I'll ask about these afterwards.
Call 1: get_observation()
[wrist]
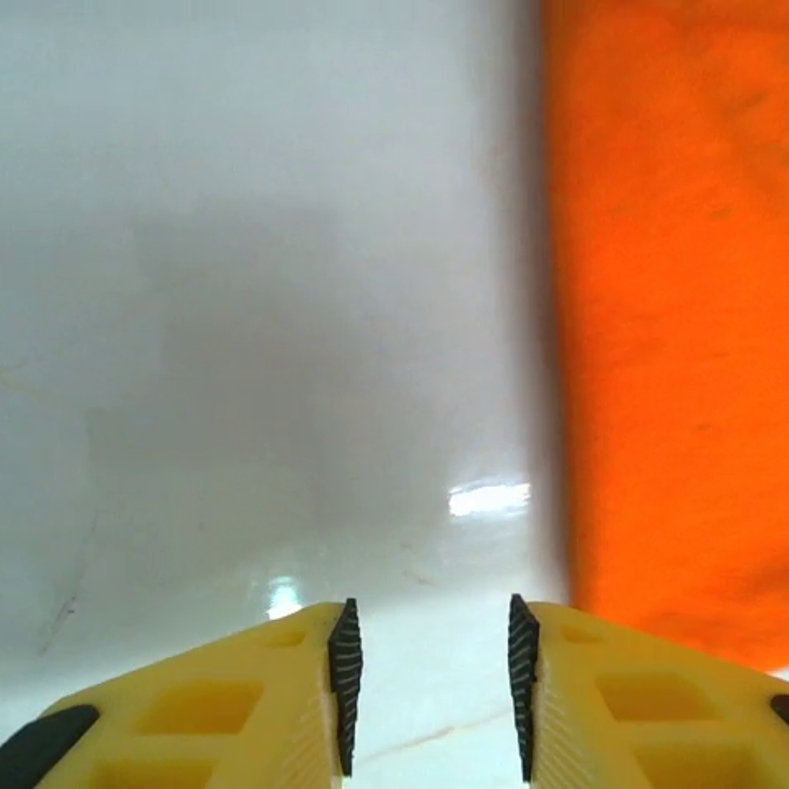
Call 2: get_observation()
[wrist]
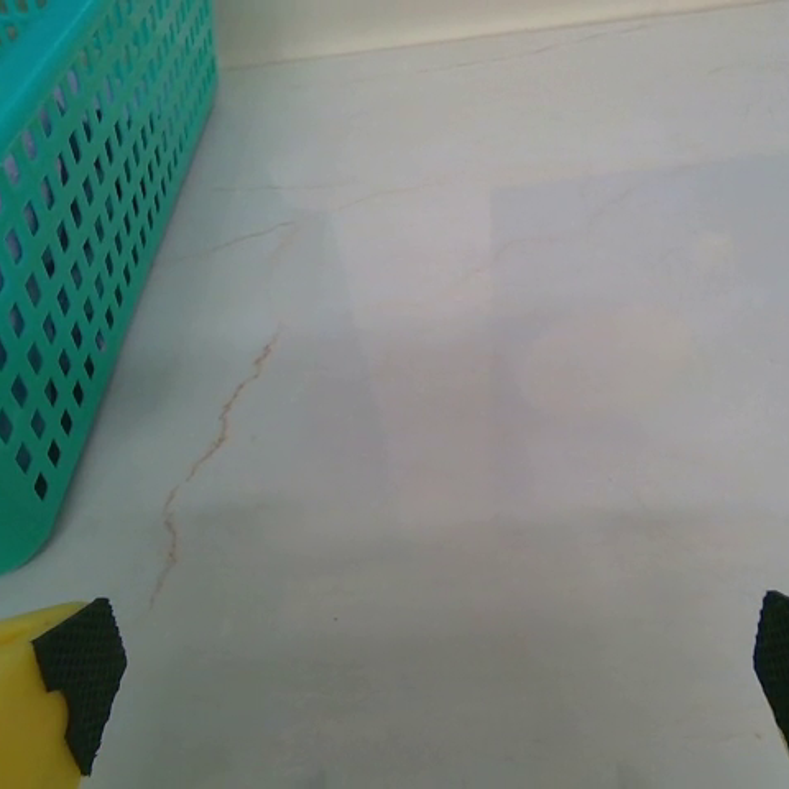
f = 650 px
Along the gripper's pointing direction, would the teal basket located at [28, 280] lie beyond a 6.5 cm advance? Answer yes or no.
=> Yes
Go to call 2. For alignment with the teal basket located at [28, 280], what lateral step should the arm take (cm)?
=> Left: 9.9 cm
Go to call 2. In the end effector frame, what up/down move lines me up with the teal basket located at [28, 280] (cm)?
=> Up: 2.9 cm
